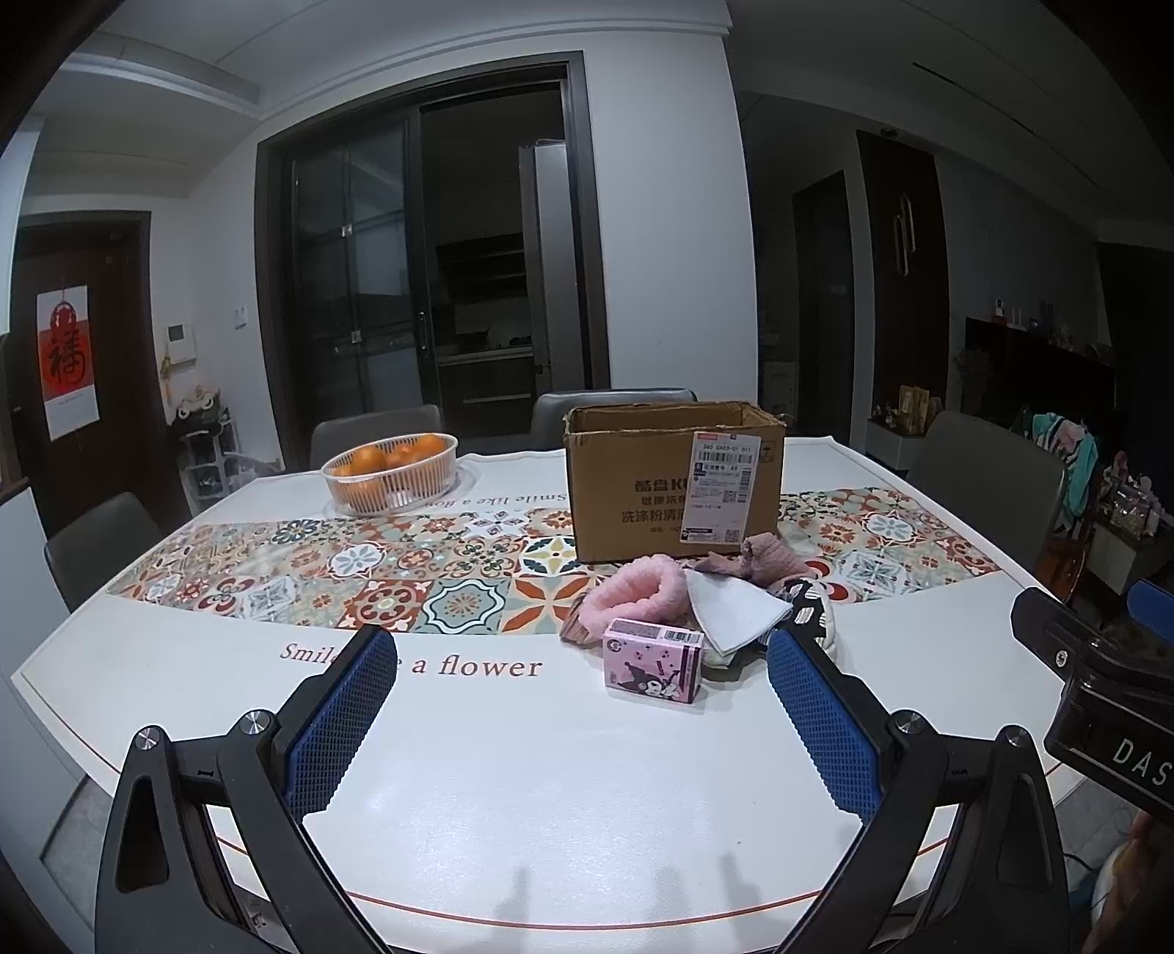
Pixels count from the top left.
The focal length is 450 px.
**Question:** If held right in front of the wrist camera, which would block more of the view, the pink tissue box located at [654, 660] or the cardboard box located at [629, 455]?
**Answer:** the cardboard box

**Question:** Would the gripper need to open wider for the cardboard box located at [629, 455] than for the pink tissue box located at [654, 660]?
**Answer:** yes

